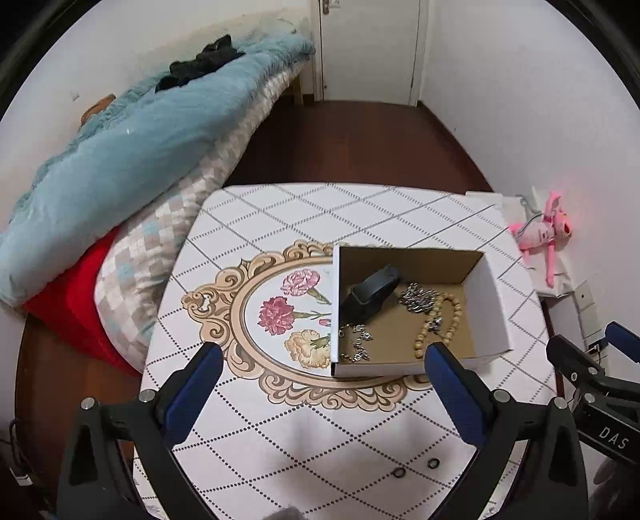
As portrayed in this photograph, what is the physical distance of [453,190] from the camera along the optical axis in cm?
107.2

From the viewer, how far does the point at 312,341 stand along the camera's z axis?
0.257 meters

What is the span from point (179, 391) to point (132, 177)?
39.4 cm

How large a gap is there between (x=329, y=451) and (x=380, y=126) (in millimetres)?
1775

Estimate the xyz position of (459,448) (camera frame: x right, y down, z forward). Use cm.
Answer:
(14.6, 18.9, 18.1)

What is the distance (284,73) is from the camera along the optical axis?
0.954 m

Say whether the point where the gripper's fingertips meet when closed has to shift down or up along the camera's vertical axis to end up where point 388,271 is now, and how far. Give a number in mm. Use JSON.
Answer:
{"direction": "up", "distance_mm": 35}

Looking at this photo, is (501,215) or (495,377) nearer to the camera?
(495,377)

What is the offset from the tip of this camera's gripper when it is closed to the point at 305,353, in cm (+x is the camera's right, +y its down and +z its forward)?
(-1.8, 5.2, 12.0)

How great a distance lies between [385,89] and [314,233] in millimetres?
2063

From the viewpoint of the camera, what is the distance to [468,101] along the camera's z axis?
0.973m

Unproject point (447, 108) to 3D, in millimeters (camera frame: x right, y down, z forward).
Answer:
(861, -1131, 1255)

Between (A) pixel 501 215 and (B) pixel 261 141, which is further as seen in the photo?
(B) pixel 261 141

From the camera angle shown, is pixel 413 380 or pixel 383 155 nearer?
pixel 413 380

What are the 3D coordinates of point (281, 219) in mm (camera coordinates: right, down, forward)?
(-61, -78, 357)

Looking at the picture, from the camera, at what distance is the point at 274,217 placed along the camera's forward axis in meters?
0.360

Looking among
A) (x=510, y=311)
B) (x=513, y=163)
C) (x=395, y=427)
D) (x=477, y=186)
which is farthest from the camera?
(x=477, y=186)

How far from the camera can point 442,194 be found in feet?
1.268

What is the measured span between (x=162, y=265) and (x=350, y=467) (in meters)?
0.387

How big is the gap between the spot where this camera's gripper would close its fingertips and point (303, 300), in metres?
0.156

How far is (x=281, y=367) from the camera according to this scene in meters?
0.242

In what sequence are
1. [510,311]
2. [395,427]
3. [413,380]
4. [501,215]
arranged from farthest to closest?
[501,215] → [510,311] → [413,380] → [395,427]

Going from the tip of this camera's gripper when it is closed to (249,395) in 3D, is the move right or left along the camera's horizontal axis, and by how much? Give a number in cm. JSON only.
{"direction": "left", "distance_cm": 7.6}

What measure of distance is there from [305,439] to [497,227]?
16.98 inches

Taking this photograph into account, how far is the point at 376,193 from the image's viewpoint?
1.266 feet

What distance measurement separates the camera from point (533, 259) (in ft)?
1.972

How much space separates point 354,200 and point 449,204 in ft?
0.556
